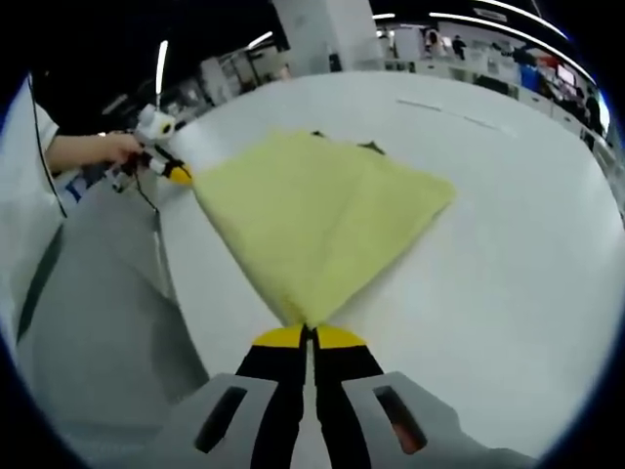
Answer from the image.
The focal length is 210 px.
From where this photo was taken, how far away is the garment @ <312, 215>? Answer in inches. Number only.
7.5

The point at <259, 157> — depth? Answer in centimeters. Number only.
32.3

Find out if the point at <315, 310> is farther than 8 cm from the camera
yes

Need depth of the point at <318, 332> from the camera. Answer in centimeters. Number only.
9.7

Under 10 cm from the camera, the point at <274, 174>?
no

